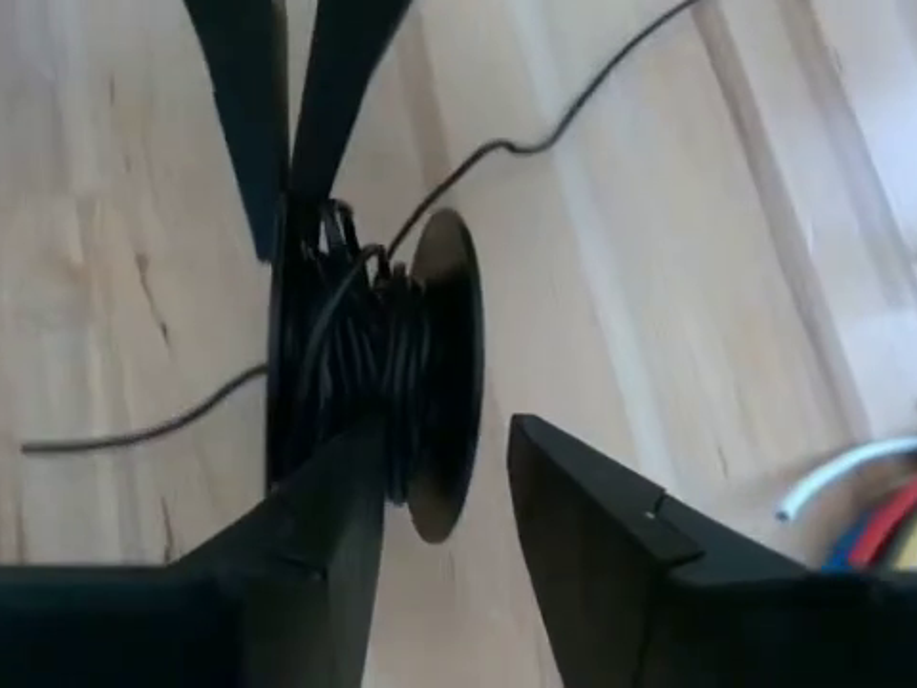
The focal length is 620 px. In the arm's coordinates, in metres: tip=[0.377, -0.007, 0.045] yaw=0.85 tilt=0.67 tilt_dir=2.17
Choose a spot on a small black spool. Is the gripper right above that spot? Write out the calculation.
Small black spool: pixel (428, 476)
Going straight down, the gripper lands at: (450, 443)
Error right in the image ≈ -0.003 m
Error up in the image ≈ -0.005 m
Image right, in the arm's axes = (cos(yaw), sin(yaw)) = (cos(0.85), sin(0.85)) = (0.660, 0.751)
Image up, in the arm's axes = (-sin(yaw), cos(yaw)) = (-0.751, 0.660)
Move = error right * image right + error up * image up = -0.003 * (0.660, 0.751) + (-0.005) * (-0.751, 0.660) = (0.002, -0.006) m
New position = tip + move = (0.377, -0.007) + (0.002, -0.006) = (0.379, -0.013) m
Length of the move = sqrt(0.002^2 + (-0.006)^2) = 0.006 m
Lined up (within 0.02 m)? 0.006 < 0.02, so yes
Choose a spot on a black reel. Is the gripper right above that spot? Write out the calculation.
Black reel: pixel (375, 323)
Going straight down, the gripper lands at: (450, 443)
Error right in the image ≈ -0.013 m
Error up in the image ≈ 0.022 m
Image right, in the arm's axes = (cos(yaw), sin(yaw)) = (cos(0.85), sin(0.85)) = (0.660, 0.751)
Image up, in the arm's axes = (-sin(yaw), cos(yaw)) = (-0.751, 0.660)
Move = error right * image right + error up * image up = -0.013 * (0.660, 0.751) + 0.022 * (-0.751, 0.660) = (-0.025, 0.005) m
New position = tip + move = (0.377, -0.007) + (-0.025, 0.005) = (0.352, -0.002) m
Length of the move = sqrt((-0.025)^2 + 0.005^2) = 0.025 m
Lined up (within 0.02 m)? 0.025 >= 0.02, so no
